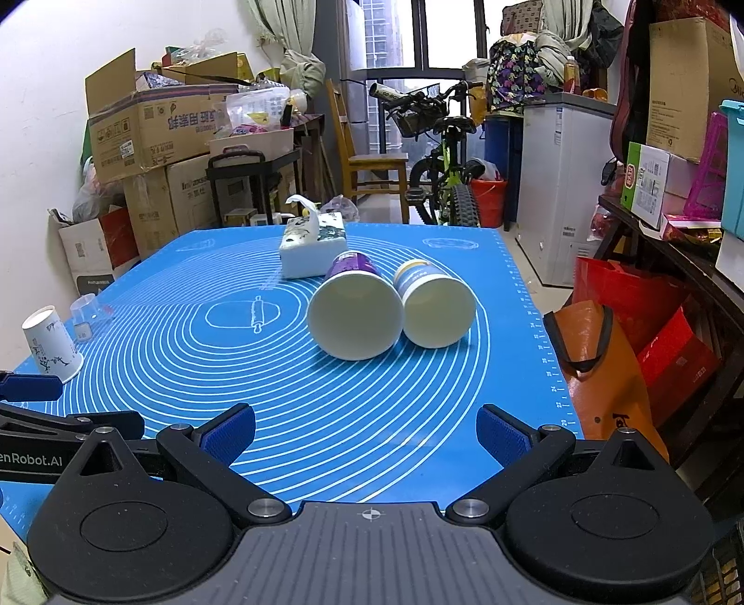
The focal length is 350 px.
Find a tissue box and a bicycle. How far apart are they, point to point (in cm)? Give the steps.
Tissue box: at (306, 255), depth ≈ 43.0 cm
Bicycle: at (419, 112), depth ≈ 124.3 cm
Difference across the image ≈ 85.1 cm
Depth difference = 124.3 − 43.0 = 81.3 cm
Straight-line distance = √(difference across the image² + depth difference²) = √(85.1² + 81.3²) = 117.7 cm
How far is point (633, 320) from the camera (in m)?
0.752
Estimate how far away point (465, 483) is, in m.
0.197
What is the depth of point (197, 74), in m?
0.864
